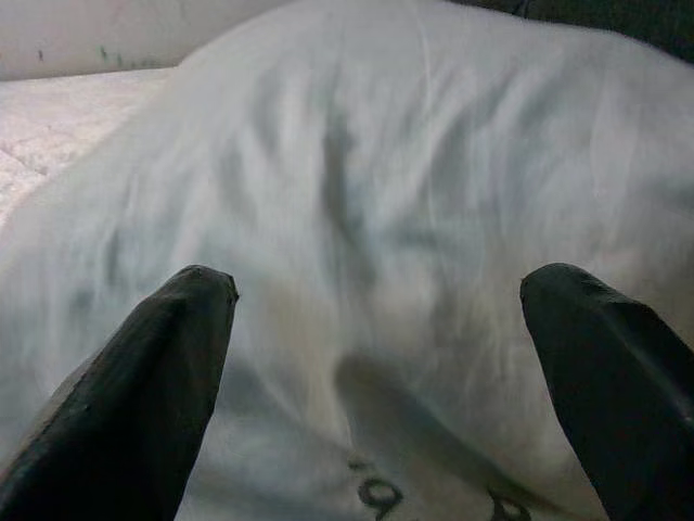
| pixel (434, 309) depth (from camera) (metres) | 0.14 |
| farther target (pixel (81, 385), pixel (517, 198)) | pixel (517, 198) |
| pixel (81, 385) → pixel (589, 250) length (metres) | 0.13 |
| measured depth of pixel (201, 182) (metres) | 0.16 |
| pixel (201, 182) distance from pixel (517, 198) (metres) | 0.11 |
